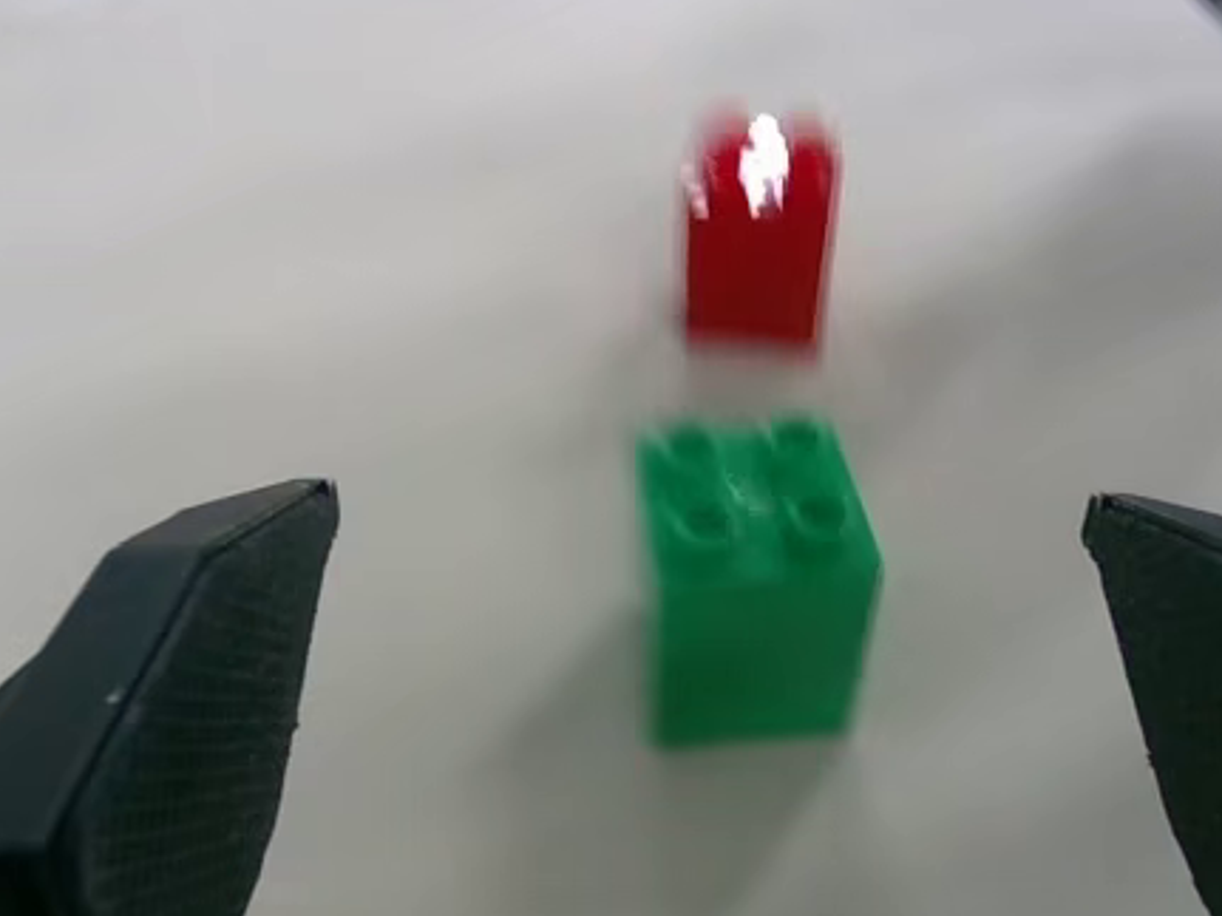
(1) Would the gripper, opening to 0.77 inches, be too small for the green cube at <764, 557>? Reply YES or NO.
Solution: YES
(2) In comparison to the green cube at <764, 557>, how is the red cube at <764, 174> placed relative to the camera: farther or closer?
Solution: farther
(3) To get the red cube at <764, 174> to the green cube at <764, 557>, which way does it have to go in the frame: down or up?
Solution: down
